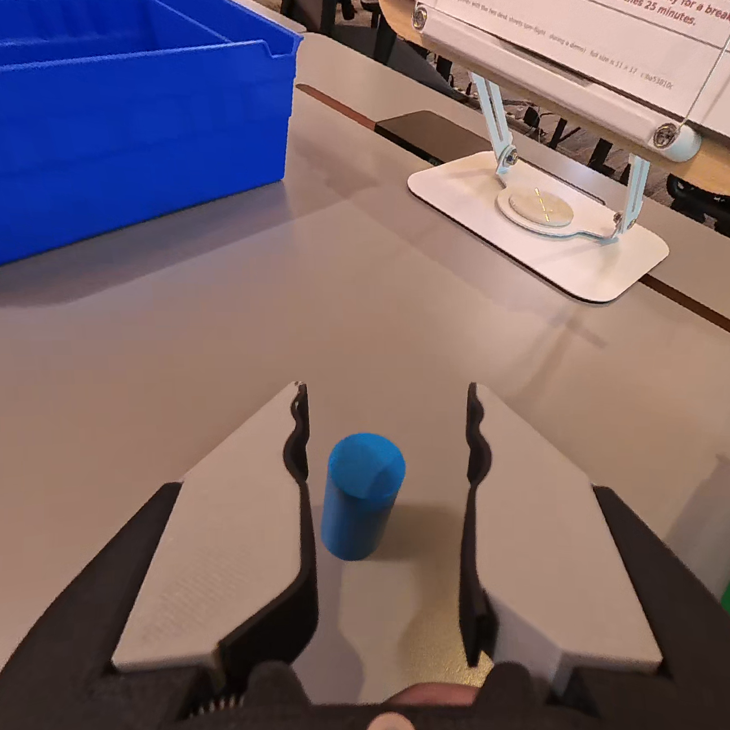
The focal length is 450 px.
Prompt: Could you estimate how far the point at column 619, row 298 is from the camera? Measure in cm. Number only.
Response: 37.8

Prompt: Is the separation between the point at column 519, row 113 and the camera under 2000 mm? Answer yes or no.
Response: no

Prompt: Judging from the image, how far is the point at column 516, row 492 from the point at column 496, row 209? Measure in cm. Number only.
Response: 41.4

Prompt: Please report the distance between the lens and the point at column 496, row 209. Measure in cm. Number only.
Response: 45.2

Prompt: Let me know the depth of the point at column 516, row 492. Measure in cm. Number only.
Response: 8.6

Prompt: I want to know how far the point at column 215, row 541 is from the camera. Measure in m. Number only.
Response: 0.077

